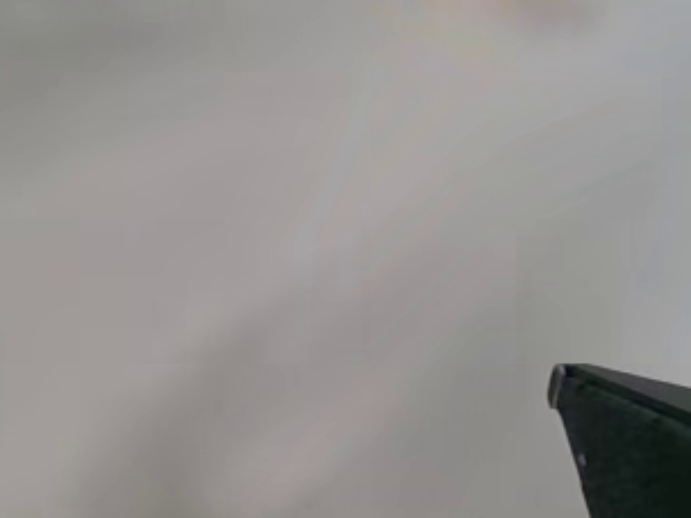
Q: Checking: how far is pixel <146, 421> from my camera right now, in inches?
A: ~7.6 inches
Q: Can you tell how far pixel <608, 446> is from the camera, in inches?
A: ~3.9 inches
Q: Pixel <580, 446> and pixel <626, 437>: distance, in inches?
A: ~0.4 inches
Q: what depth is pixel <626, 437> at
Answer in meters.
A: ~0.095 meters
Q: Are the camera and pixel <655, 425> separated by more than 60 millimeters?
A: yes
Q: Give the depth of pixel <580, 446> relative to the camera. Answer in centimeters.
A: ~10.6 centimeters
